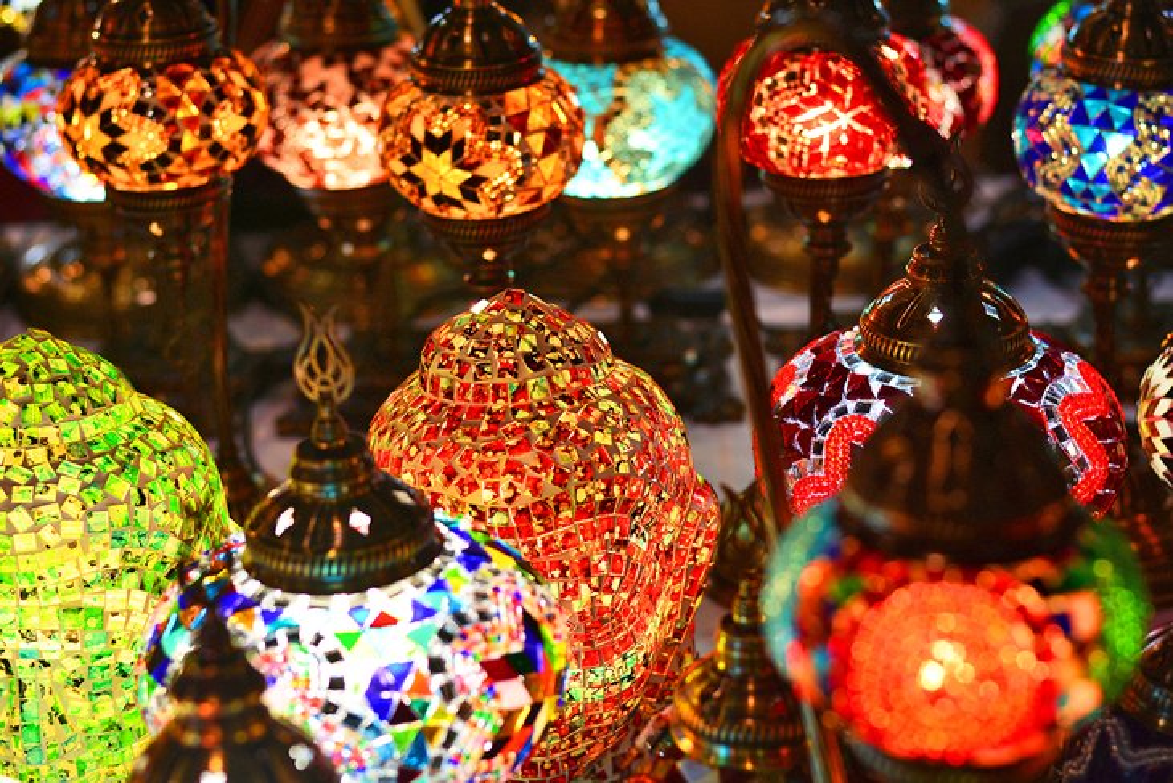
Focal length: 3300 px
Q: Compute the real length of the decorative brass cap at pixel (335, 497). A rough figure will do.
A: 12 cm
Q: How wide should I open the fingers to get around the hanging lantern at pixel (886, 378)? A rough figure will do.
A: 16 cm
Q: How far should the jaws open to grab the decorative brass cap at pixel (335, 497)? A rough figure will do.
A: 7 cm
